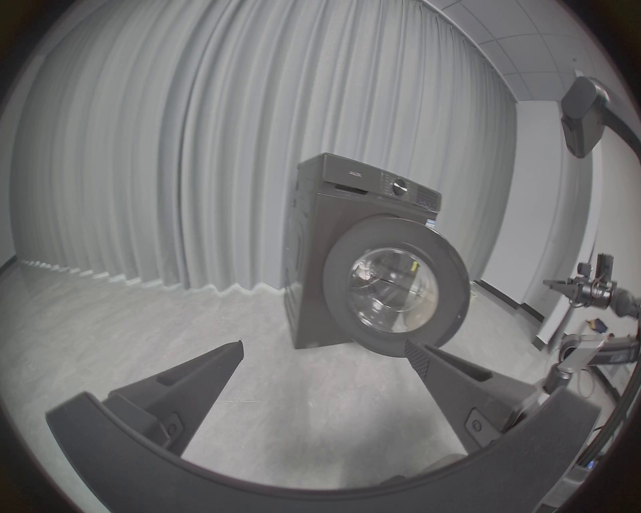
> How much distance separates the camera from the spot at pixel (188, 290)?
Roughly 1.005m from the viewpoint.
> Which is nearest the camera out of the spot at pixel (296, 210) and the spot at pixel (278, 177)?
The spot at pixel (296, 210), I think.
> Assess if the spot at pixel (227, 228) is at a larger distance from the camera than the spot at pixel (187, 357). Yes or no?
Yes.
> Give me the range from the camera to the spot at pixel (348, 189).
It's 0.535m away.
> the spot at pixel (250, 201) further than 0.4m from cam
Yes or no?
Yes.
> Tell me the distance between the spot at pixel (227, 228) and the spot at pixel (296, 210).
Looks like 0.493m.
